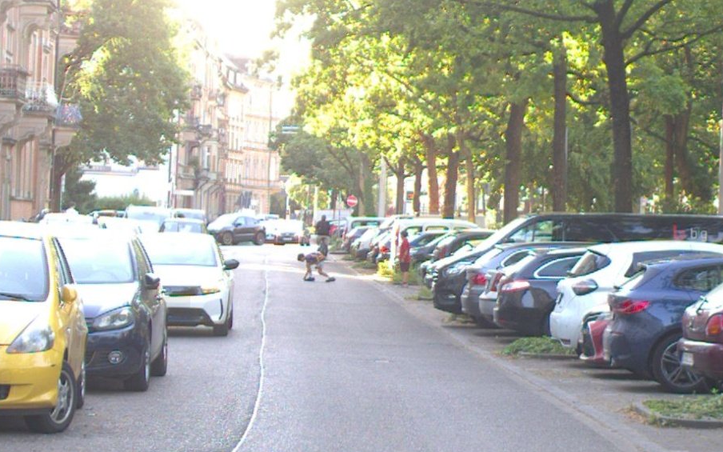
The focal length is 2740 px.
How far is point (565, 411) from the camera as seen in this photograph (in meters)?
25.3

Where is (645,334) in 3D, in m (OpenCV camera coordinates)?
(2.95, 1.11, 28.44)

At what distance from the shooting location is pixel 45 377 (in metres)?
19.6

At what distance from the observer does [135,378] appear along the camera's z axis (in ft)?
80.7

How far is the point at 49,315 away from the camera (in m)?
20.0

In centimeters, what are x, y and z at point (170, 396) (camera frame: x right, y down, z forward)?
(-172, 153, 2468)

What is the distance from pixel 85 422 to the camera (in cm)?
2004

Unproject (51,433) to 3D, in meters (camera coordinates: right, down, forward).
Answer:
(-2.30, 1.52, 20.33)

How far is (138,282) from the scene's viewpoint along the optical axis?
24595mm

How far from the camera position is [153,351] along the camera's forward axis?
24.5 m

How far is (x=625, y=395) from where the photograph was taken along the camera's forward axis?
27.9m

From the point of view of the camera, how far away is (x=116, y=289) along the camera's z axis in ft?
82.5
